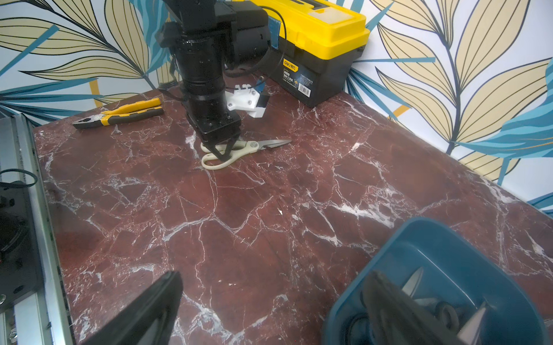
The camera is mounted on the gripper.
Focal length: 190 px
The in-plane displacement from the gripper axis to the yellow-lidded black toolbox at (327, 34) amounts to 11.0 cm right and 14.3 cm up.
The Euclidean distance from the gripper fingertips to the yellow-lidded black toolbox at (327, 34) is 44.9 cm.
